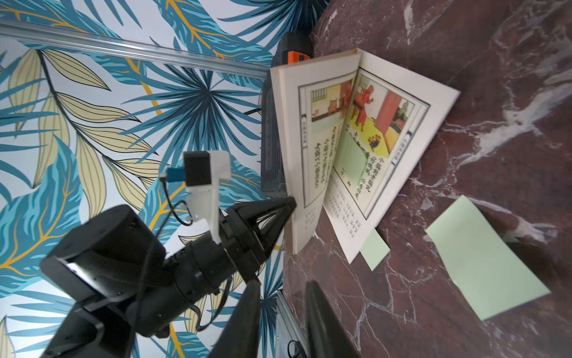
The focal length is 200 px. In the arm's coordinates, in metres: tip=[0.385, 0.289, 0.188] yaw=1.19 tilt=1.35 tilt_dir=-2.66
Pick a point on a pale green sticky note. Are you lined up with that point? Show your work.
Pale green sticky note: at (497, 284)
Spot straight below the gripper: (520, 270)
Gap right in the picture ≈ -0.014 m
Gap up in the picture ≈ -0.012 m
Picture right, in the arm's axes = (cos(yaw), sin(yaw)) = (cos(1.19), sin(1.19)) = (0.372, 0.928)
Picture up, in the arm's axes = (-sin(yaw), cos(yaw)) = (-0.928, 0.372)
Move = gap right · picture right + gap up · picture up = -0.014 · (0.372, 0.928) + (-0.012) · (-0.928, 0.372) = (0.006, -0.017) m
Target = tip + move = (0.385, 0.289) + (0.006, -0.017) = (0.391, 0.272) m
Distance to move = √(0.006² + (-0.017)²) = 0.018 m
Lined up (within 0.02 m)? 0.018 < 0.02, so yes
